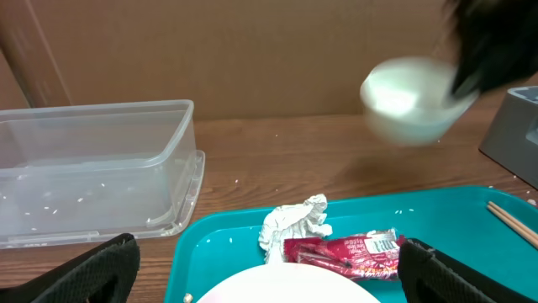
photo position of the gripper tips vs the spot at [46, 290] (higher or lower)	Higher
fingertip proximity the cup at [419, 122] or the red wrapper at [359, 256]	The red wrapper
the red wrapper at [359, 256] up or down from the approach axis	Down
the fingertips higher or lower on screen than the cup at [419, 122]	Lower
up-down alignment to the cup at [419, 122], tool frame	Down by 0.028 m
